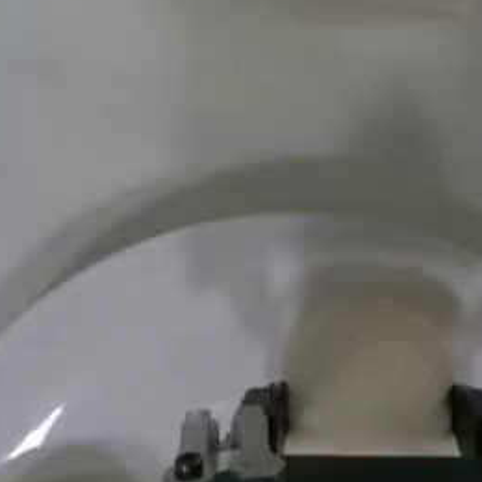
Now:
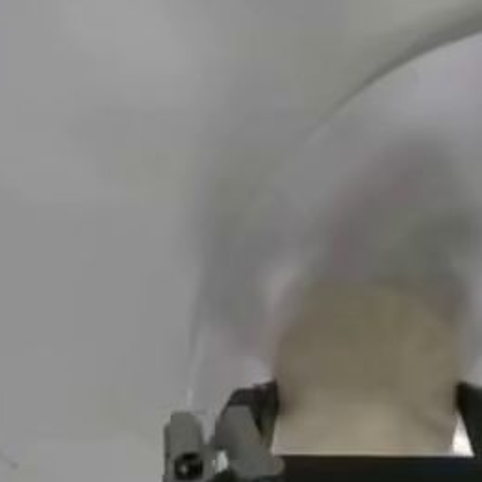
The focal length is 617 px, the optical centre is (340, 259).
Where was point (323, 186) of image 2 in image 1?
[11, 394]
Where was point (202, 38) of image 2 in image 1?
out of view
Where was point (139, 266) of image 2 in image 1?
out of view
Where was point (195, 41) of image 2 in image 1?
out of view
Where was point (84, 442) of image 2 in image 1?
out of view
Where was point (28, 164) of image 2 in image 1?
out of view
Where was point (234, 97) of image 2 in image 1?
out of view
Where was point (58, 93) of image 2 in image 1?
out of view
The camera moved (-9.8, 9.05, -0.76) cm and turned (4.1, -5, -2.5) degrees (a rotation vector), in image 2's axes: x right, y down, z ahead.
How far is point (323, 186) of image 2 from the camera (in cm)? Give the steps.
Same point in image 1: (11, 394)
Lens distortion: small
Corrected for the turn = (11, 394) rotated by (-4.1, 5, 2.5) degrees = (66, 421)
Shift in x = 66 − 323 = -257 px
Pixels from centre = 66 − 340 = -274 px
Depth = (focal length × move right − pixels from centre × move ahead) / shift = (617 × (-9.8) − (-274) × (-0.76)) / (-257) = (-6046.6 − 208.24) / (-257) = -6254.84 / (-257) = 24.3 cm
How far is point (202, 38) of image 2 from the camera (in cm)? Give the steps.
Same point in image 1: out of view, so can't triangulate
Depth by eye ≈ 27.1 cm
